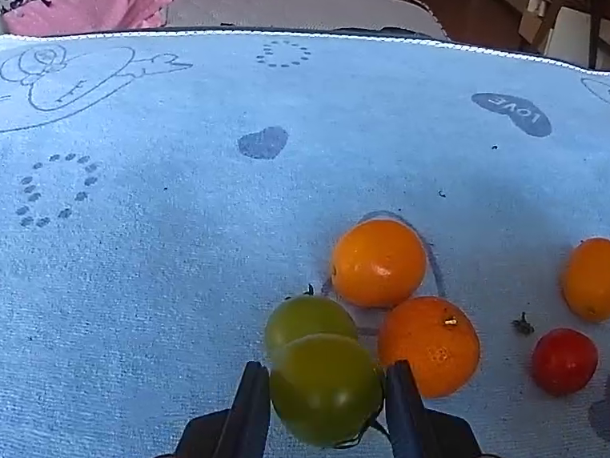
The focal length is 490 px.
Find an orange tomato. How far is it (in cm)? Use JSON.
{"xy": [427, 334], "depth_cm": 17.0}
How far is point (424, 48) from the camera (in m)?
0.480
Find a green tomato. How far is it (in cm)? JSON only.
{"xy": [325, 384], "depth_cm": 11.5}
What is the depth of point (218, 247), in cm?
23.2
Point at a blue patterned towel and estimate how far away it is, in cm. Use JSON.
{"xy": [50, 272], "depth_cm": 20.4}
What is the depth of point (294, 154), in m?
0.296
